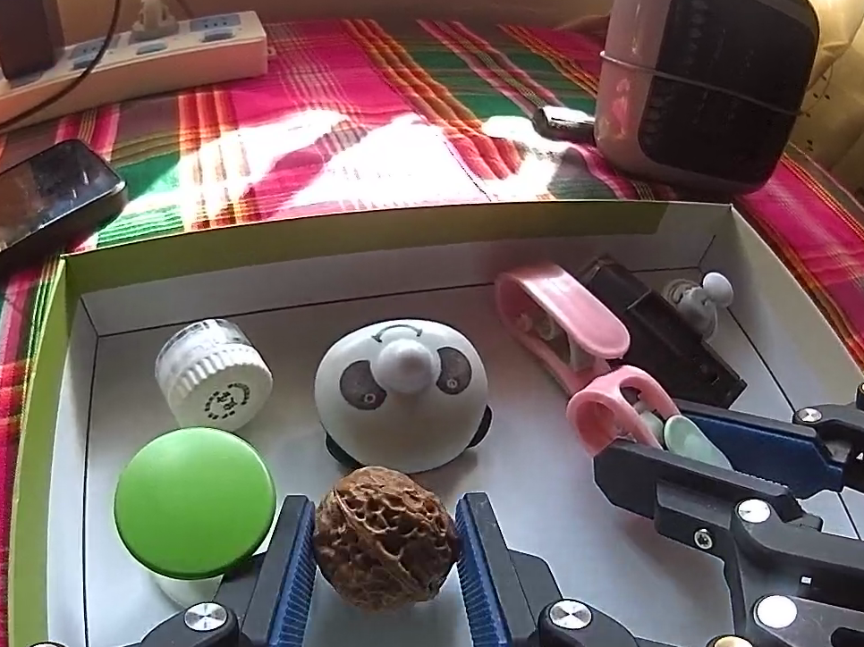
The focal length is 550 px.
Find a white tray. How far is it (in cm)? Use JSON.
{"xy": [36, 390], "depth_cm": 11.0}
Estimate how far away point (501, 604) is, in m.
0.081
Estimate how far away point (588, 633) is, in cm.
7.2
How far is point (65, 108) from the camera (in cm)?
26.3
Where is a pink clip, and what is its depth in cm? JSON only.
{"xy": [559, 318], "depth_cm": 15.0}
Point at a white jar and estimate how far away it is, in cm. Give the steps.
Location: (215, 373)
Edges: (167, 405), (255, 350)
Span in pixels = sqrt((255 - 167)^2 + (405 - 350)^2) = 104 px
Physical span ≈ 2.6 cm
Distance from the camera = focal length * physical span / span in pixels = 550 * 2.6 / 104 = 13.8 cm
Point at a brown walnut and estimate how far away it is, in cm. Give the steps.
Location: (386, 546)
Edges: (315, 539), (457, 539)
Span in pixels = 457 - 315 = 142 px
Physical span ≈ 2.9 cm
Distance from the camera = focal length * physical span / span in pixels = 550 * 2.9 / 142 = 11.2 cm
